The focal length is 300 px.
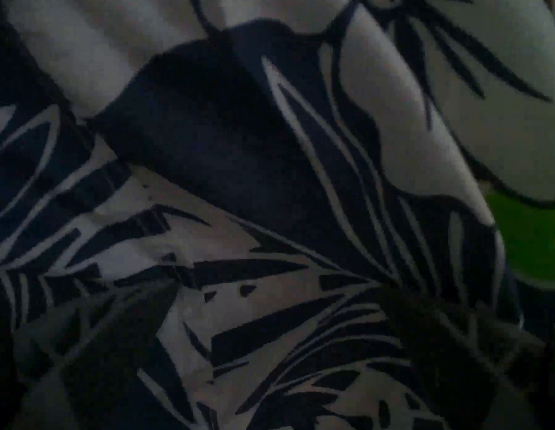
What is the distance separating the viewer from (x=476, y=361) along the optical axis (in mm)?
62

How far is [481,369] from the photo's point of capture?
6.1cm

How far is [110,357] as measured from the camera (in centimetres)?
7.5

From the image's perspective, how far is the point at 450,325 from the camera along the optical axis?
0.07 meters

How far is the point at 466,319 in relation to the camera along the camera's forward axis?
7.6 cm

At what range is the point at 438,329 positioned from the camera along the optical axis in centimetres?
7.6

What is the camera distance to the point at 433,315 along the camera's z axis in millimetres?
79
